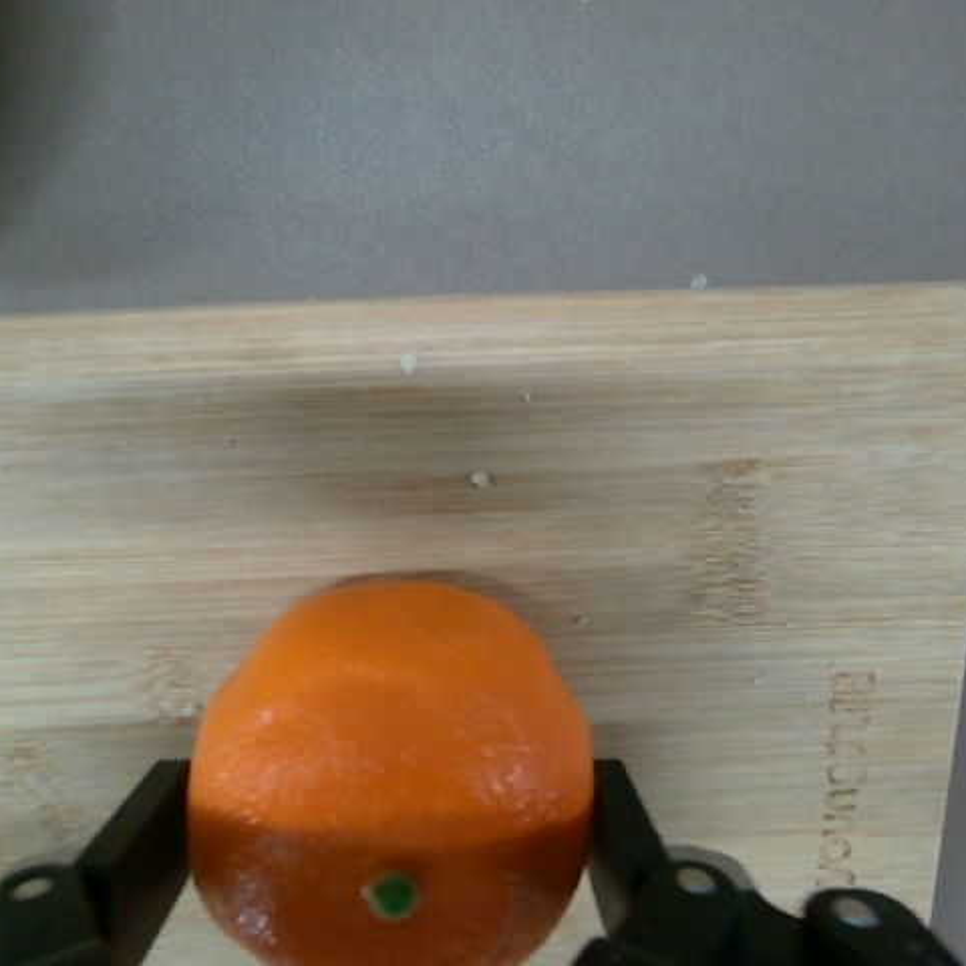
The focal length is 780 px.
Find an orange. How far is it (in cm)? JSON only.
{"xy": [389, 795], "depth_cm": 11.8}
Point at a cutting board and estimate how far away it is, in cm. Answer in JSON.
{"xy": [721, 492], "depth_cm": 16.4}
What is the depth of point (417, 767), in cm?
11.9
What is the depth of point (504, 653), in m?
0.134
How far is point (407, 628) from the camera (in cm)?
13.4
